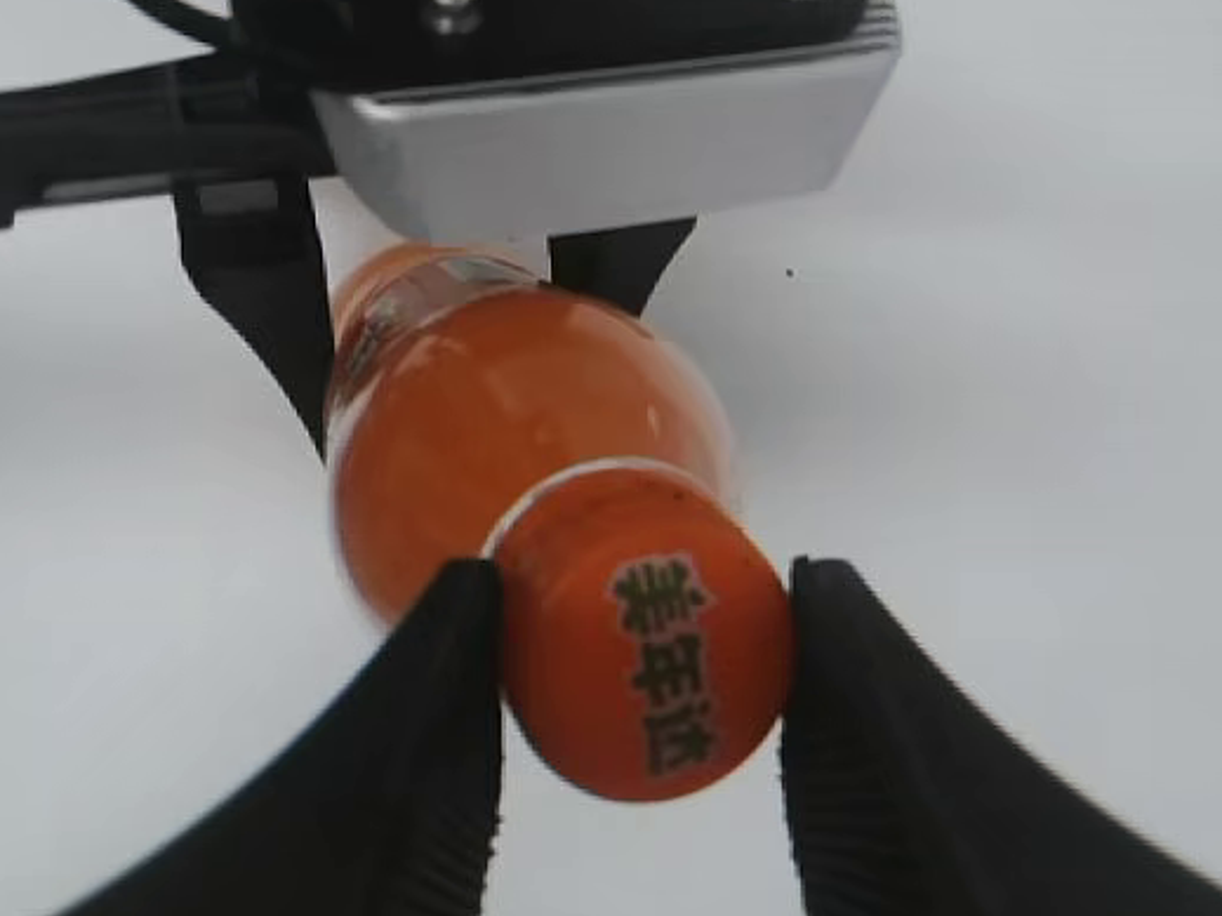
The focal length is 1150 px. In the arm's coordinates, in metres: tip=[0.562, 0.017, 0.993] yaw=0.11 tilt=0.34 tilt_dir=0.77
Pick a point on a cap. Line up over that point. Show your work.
Cap: at (648, 662)
Going straight down, the gripper lands at: (648, 653)
Offset right in the image ≈ -0.003 m
Offset up in the image ≈ 0.005 m
Image right, in the arm's axes = (cos(yaw), sin(yaw)) = (cos(0.11), sin(0.11)) = (0.994, 0.110)
Image up, in the arm's axes = (-sin(yaw), cos(yaw)) = (-0.110, 0.994)
Move = offset right * image right + offset up * image up = -0.003 * (0.994, 0.110) + 0.005 * (-0.110, 0.994) = (-0.004, 0.005) m
Goal = tip + move = (0.562, 0.017) + (-0.004, 0.005) = (0.558, 0.022) m
Length of the move = sqrt((-0.004)^2 + 0.005^2) = 0.006 m
Lined up before the move (within 0.02 m)? 0.006 < 0.02, so yes
